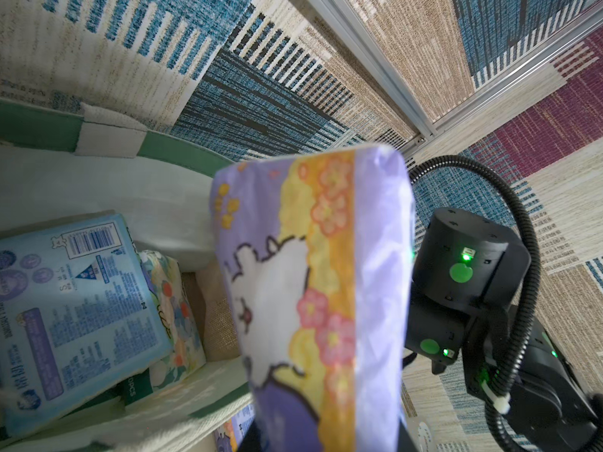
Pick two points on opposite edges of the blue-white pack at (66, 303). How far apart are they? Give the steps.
Physical size ~ 12.8 cm
Edge pixels: (46, 230), (92, 397)
Size in pixels = sqrt((92 - 46)**2 + (397 - 230)**2) = 173 px
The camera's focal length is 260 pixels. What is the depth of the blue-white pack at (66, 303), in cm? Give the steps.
Distance = focal length * physical size / size in pixels = 260 * 12.8 / 173 = 19.2 cm
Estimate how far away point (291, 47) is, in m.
0.372
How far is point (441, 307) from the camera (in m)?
0.219
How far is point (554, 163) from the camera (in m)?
0.572
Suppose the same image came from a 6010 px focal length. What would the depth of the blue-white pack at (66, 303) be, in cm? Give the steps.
Distance = focal length * physical size / size in pixels = 6010 * 12.8 / 173 = 444.7 cm
